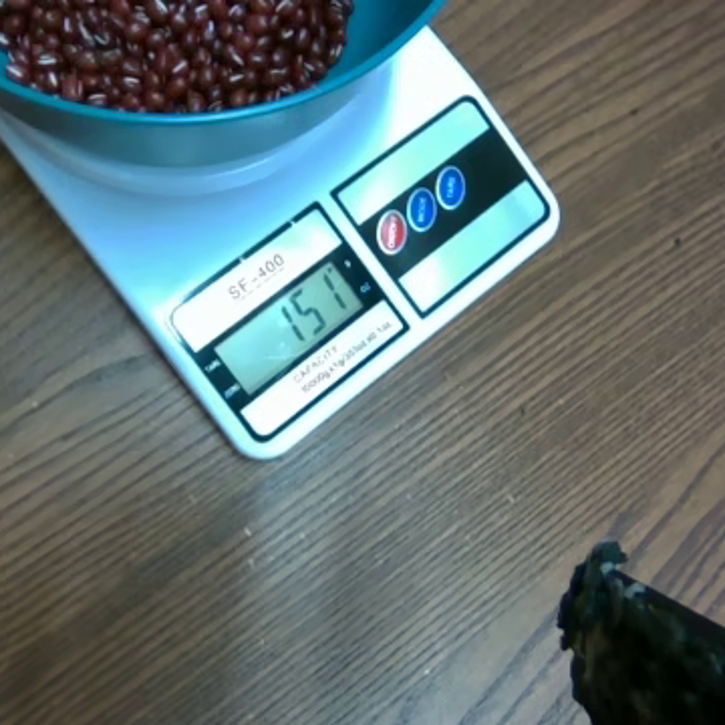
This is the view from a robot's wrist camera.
Input: How long is the display seen at 311,311 in actual size? A rough figure will do.
Output: 0.05 meters
Input: For my lab report, what is the width of the display seen at 311,311? A rough figure will do.
Output: 0.02 meters
Input: Could you work out the distance between the white scale seen at 293,260 and the blue bowl seen at 154,139? A rough figure will do.
Output: 0.08 meters
